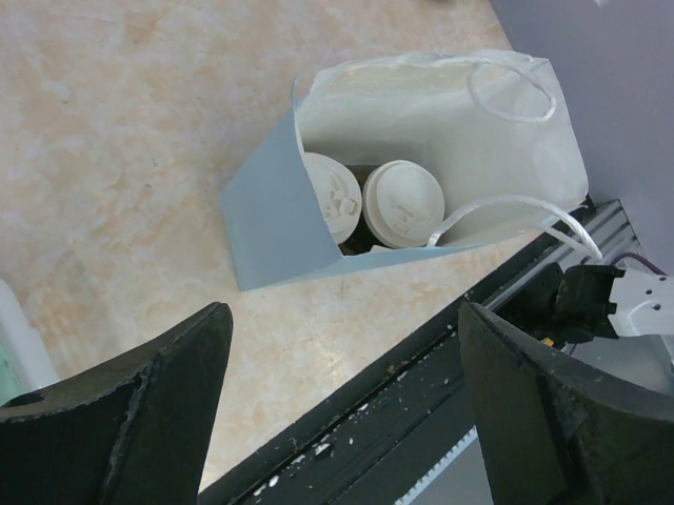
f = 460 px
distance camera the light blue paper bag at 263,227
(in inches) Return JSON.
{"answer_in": 14.6}
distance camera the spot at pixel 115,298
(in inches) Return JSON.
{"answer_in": 17.2}
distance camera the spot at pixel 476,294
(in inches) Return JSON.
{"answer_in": 24.8}
